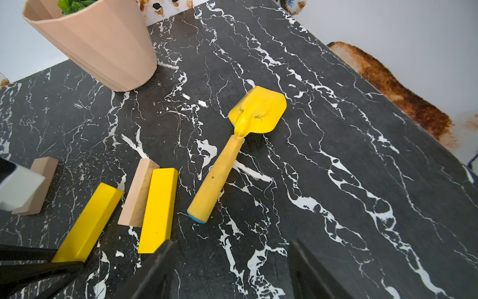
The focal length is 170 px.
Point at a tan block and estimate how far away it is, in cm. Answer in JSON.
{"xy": [139, 192], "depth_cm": 20.0}
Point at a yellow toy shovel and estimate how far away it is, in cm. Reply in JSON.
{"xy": [232, 155], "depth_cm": 20.0}
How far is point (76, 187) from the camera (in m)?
0.242
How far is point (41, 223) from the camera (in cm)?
22.6
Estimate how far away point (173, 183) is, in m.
0.210
